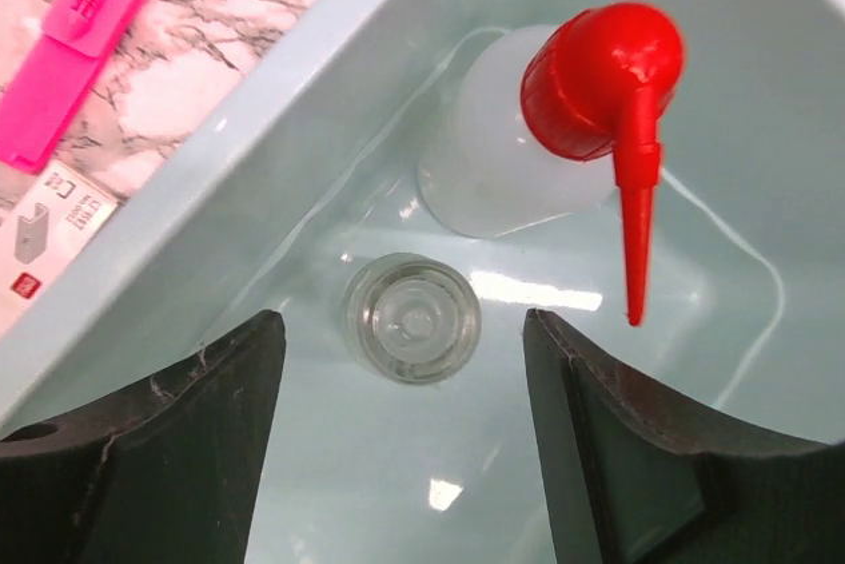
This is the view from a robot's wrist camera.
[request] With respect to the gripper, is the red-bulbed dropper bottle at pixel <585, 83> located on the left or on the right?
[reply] right
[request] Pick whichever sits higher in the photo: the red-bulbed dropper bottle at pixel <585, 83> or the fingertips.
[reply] the red-bulbed dropper bottle at pixel <585, 83>
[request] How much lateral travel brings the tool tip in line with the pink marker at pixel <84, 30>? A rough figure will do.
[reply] 135 millimeters to the left
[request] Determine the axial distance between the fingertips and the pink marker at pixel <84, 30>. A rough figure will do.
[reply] 139 millimeters
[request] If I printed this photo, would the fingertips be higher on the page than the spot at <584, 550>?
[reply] yes
